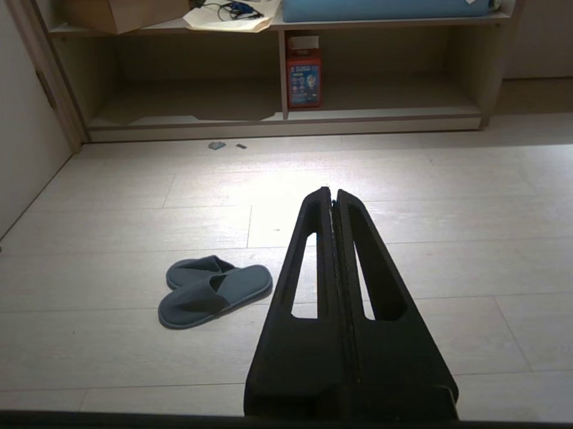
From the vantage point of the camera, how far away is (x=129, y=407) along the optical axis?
74.5cm

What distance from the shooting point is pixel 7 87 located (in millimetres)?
1181

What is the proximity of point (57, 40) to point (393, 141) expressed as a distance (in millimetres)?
1238

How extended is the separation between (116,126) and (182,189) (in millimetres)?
450

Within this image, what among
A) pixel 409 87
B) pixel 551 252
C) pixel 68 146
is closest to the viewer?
pixel 551 252

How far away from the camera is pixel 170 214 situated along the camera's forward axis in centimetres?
121.6

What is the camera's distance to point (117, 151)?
1494mm

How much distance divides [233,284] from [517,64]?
5.904 ft

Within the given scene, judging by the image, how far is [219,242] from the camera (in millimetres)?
1110

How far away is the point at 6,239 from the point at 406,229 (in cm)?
116.1

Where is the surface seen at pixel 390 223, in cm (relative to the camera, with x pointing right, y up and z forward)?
(30.5, -2.5, 112.3)

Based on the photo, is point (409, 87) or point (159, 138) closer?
point (159, 138)

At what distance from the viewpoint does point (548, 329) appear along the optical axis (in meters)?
0.827

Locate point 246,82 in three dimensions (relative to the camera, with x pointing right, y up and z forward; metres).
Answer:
(-0.176, 0.599, 1.767)

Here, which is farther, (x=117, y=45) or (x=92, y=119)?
(x=117, y=45)

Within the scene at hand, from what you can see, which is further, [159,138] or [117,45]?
[117,45]

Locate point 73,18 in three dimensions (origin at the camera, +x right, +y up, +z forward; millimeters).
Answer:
(-720, 667, 1332)

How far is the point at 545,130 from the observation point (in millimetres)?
1498

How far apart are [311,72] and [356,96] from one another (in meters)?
0.255

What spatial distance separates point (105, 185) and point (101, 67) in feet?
1.998

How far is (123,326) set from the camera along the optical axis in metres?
0.894

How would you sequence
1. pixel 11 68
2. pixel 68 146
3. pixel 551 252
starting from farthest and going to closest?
pixel 68 146
pixel 11 68
pixel 551 252

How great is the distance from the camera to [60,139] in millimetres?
1423
